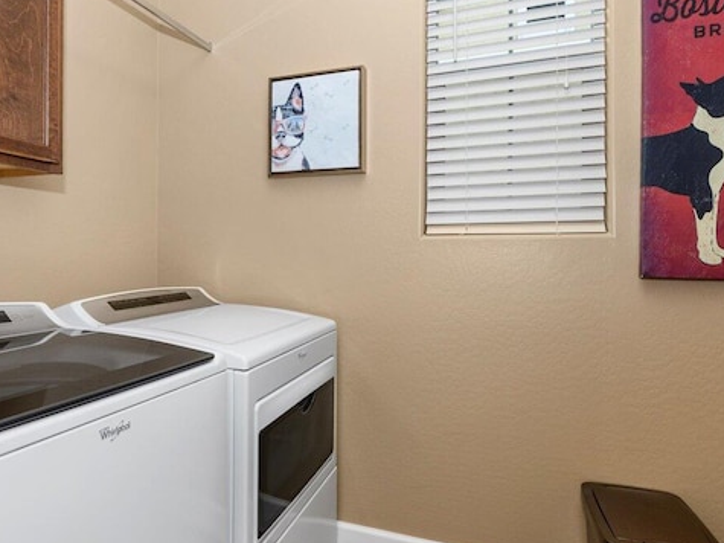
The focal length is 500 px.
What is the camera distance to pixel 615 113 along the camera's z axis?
5.53ft

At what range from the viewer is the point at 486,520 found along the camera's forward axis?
1.83 meters

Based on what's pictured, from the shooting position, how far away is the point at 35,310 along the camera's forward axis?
1.38 meters

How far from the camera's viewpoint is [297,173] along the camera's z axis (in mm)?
1969

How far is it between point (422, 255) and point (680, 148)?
2.81ft

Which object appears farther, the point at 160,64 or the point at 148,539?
the point at 160,64

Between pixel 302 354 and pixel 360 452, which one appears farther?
pixel 360 452

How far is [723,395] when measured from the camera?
5.32 feet

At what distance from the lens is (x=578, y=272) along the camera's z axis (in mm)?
1727

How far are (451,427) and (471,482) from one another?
203 millimetres

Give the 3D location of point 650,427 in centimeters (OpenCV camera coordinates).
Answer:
(91, 50, 168)

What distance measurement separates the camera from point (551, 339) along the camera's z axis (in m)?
1.76

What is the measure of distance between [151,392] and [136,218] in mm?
1346

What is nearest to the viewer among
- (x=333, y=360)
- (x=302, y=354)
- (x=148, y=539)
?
(x=148, y=539)

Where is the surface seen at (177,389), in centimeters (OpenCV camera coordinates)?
(-39, 25, 104)

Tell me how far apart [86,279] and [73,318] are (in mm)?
434

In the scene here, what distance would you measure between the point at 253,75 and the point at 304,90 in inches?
10.3

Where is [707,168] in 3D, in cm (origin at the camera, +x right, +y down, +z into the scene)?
(104, -31, 159)

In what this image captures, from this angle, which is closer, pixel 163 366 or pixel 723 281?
pixel 163 366

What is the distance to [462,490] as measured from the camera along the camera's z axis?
1.85m

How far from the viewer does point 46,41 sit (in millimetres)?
1302

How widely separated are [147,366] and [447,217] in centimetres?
120

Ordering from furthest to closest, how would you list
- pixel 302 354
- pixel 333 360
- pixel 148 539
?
pixel 333 360
pixel 302 354
pixel 148 539
